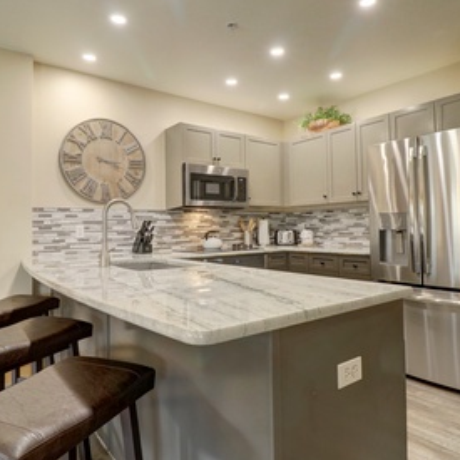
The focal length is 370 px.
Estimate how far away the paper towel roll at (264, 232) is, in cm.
479.7
